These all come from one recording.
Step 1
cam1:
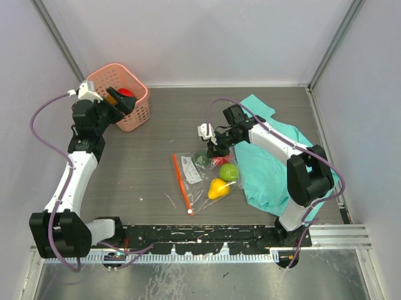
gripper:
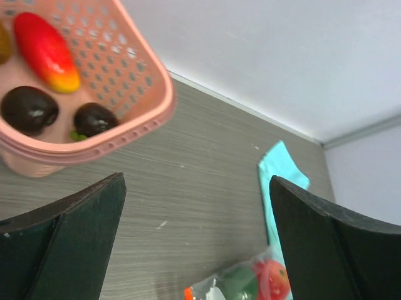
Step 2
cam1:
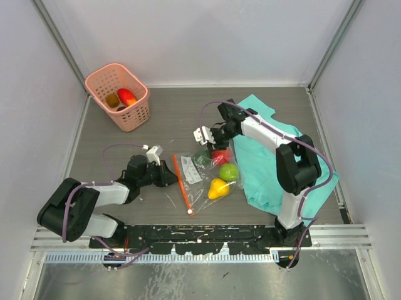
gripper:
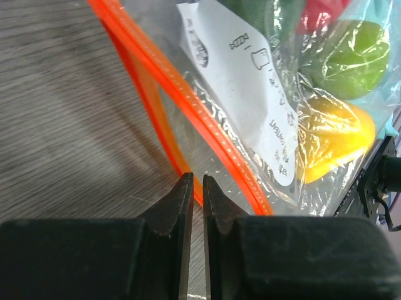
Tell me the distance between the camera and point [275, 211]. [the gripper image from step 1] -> 13.7 cm
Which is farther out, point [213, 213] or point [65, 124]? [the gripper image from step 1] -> Point [213, 213]
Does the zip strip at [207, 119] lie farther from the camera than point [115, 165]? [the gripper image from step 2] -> No
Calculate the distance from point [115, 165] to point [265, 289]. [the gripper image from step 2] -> 12.5 cm
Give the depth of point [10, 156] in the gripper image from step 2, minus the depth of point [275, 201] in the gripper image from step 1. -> -2.7 cm
